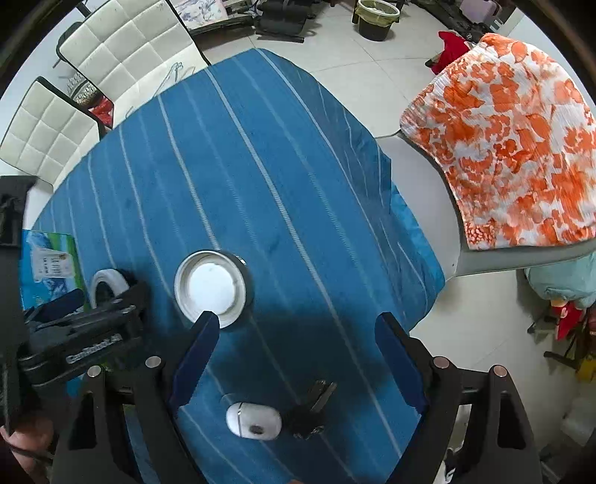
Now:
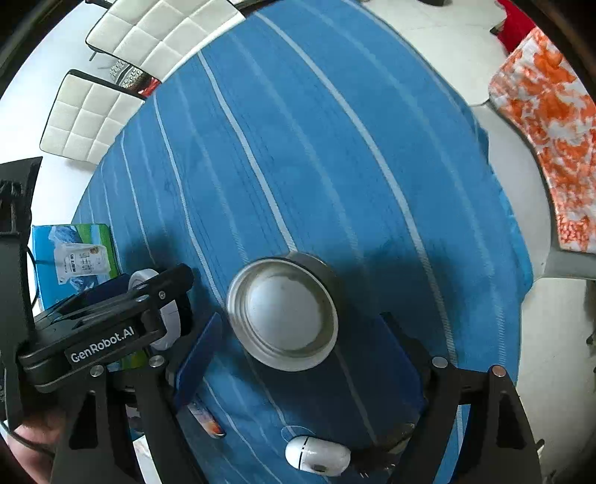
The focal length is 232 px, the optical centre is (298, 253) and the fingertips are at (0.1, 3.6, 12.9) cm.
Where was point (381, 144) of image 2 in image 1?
[274, 179]
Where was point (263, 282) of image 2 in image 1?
[198, 268]
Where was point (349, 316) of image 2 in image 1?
[257, 292]
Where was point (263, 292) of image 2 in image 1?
[198, 275]
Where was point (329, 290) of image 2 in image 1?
[242, 273]
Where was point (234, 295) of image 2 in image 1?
[178, 282]
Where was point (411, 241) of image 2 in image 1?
[293, 241]
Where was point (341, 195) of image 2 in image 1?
[248, 210]
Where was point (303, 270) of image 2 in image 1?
[224, 257]
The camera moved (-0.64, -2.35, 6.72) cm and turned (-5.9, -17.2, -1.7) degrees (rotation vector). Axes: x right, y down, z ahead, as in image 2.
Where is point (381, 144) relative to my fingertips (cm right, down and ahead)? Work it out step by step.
In image 1: (274, 179)
Lens distortion: too large to triangulate
Depth ≈ 10.9 cm
Right of the camera ≈ 4.5 cm
Down from the camera ≈ -5.9 cm
From the fingertips = (right, down, depth) − fingertips = (4.5, -5.9, 10.9) − (0.1, 3.6, 12.9) = (4.4, -9.5, -2.0) cm
Between the fingers? no
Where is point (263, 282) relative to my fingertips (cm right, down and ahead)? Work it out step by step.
In image 1: (198, 268)
Lens distortion: small
With the camera's turn undone = (198, 268) rotated by (5.9, 17.2, 1.7) degrees = (273, 242)
Disparity in y = 242 − 282 = -40 px
Pixels from centre = 242 − 253 = -11 px
Depth = (focal length × move down − pixels from centre × move ahead) ÷ disparity = (232 × (-2.35) − (-11) × 6.72) ÷ (-40) = (-545.2 − (-73.92)) ÷ (-40) = -471.28 ÷ (-40) = 11.8 cm
Right of the camera = (x − centre x) × depth ÷ focal length = (263 − 298) × 11.8 ÷ 232 = -1.8 cm
Down from the camera = (y − centre y) × depth ÷ focal length = (282 − 253) × 11.8 ÷ 232 = 1.5 cm
From the fingertips = (right, down, depth) − fingertips = (-1.8, 1.5, 11.8) − (0.1, 3.6, 12.9) = (-1.9, -2.1, -1.1) cm
Between the fingers? no
